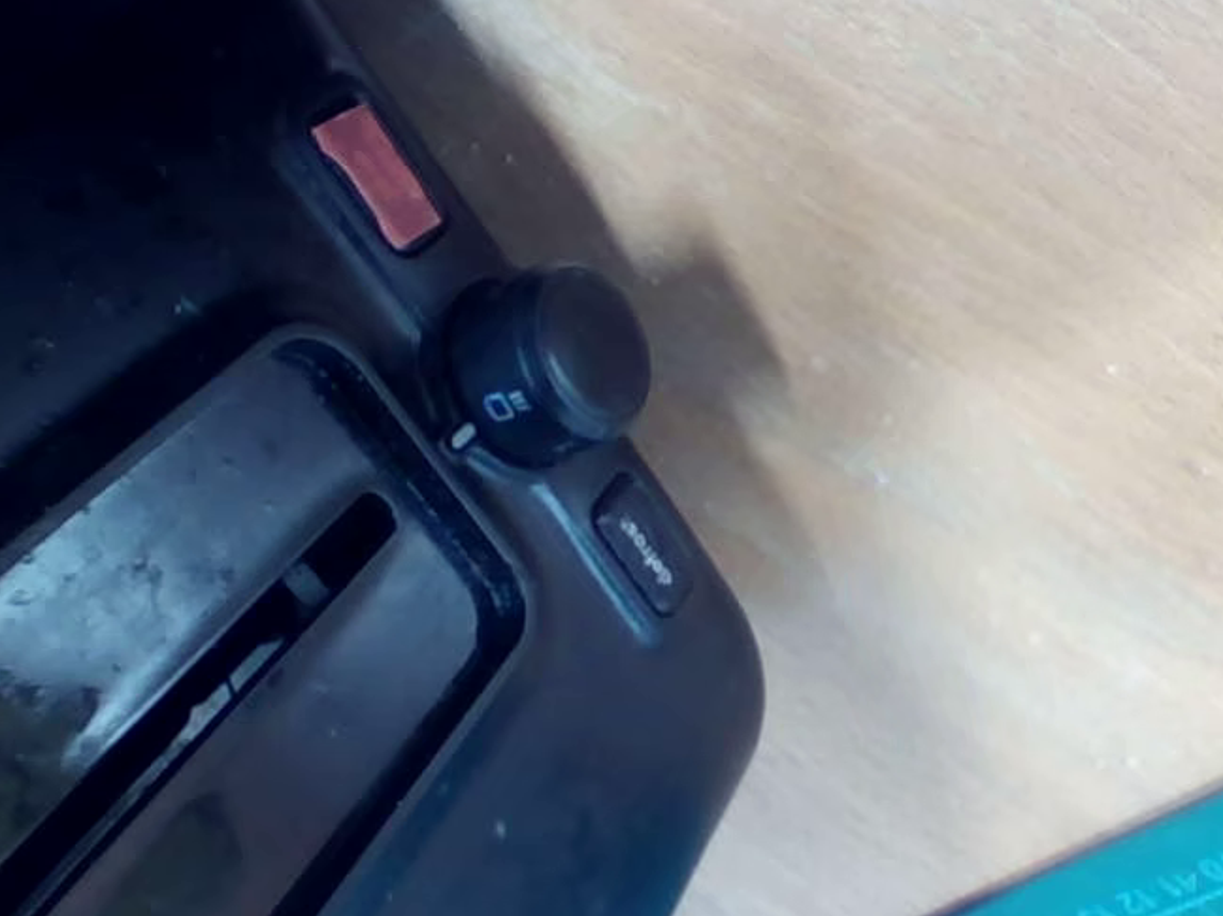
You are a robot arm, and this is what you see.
Input: Could you tell me the width of the round black knob?
Output: Close to 3.9 centimeters.
Input: Compute the depth of the round black knob in camera coordinates.
Output: About 25.5 centimeters.
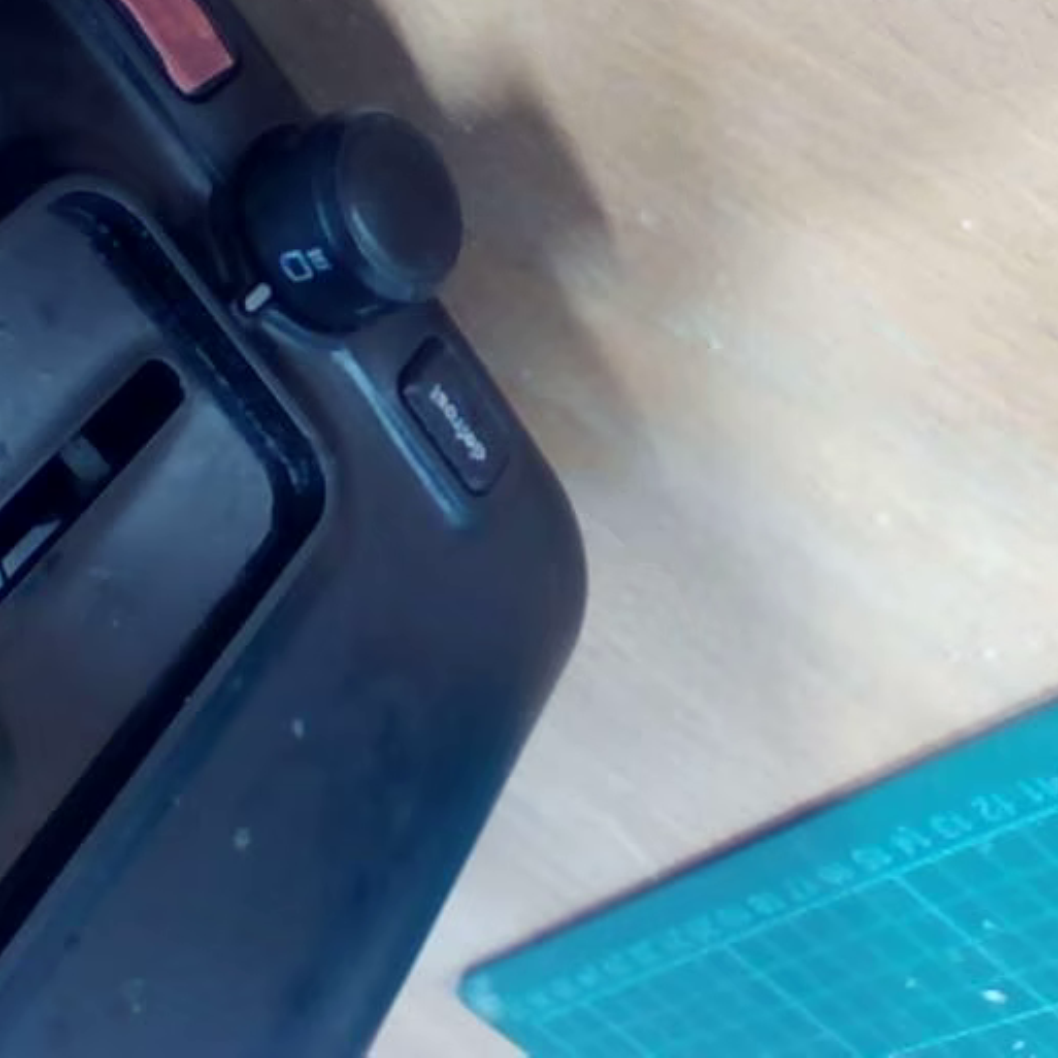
Input: Compute the depth of the round black knob in camera coordinates.
Output: About 25.5 centimeters.
